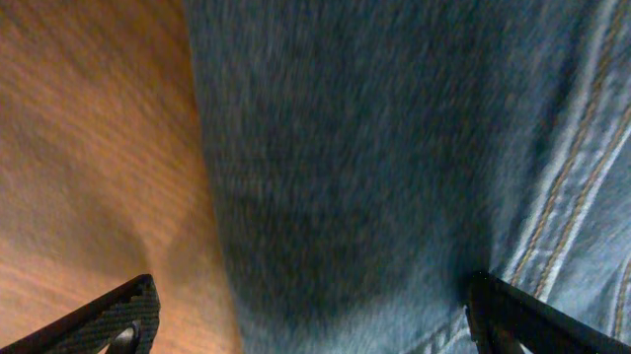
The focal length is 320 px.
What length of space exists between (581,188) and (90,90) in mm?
159

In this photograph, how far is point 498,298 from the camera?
0.263 ft

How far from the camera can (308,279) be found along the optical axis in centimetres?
10.9

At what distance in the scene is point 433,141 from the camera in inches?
3.95

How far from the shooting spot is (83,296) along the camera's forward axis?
0.098 metres

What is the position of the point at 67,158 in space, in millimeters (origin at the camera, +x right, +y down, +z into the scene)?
(-68, -5, 87)

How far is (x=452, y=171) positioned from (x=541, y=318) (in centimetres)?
4.9

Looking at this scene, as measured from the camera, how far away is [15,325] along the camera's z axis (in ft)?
0.310

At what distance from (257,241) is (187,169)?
31mm

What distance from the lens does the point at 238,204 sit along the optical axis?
0.330 feet

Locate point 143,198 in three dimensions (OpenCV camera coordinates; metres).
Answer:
(-0.051, 0.007, 0.096)

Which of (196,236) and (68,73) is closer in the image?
(68,73)

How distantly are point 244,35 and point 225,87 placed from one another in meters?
0.015

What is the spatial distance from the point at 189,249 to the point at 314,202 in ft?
0.144

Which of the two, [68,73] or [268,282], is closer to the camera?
[68,73]

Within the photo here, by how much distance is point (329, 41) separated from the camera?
0.288ft

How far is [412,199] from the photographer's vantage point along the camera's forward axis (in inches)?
4.13

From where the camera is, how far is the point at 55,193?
3.47 inches

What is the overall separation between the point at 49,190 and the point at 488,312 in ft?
0.406

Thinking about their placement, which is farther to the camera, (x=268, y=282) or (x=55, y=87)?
(x=268, y=282)

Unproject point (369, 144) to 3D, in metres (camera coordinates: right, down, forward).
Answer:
(0.017, -0.010, 0.098)
